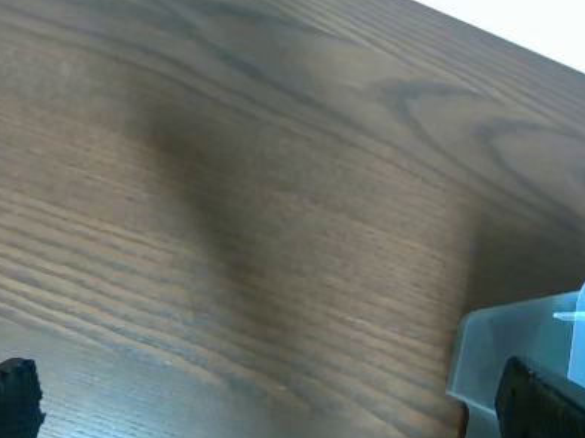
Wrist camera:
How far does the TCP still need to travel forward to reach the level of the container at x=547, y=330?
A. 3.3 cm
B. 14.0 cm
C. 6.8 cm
B
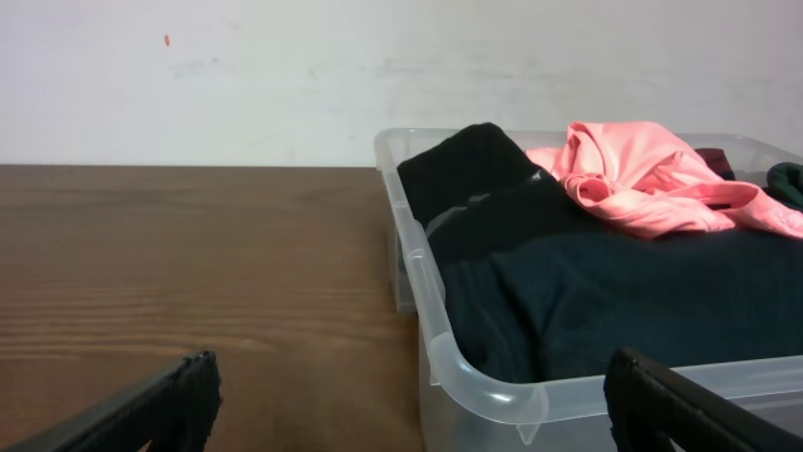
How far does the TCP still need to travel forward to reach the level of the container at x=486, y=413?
2.6 cm
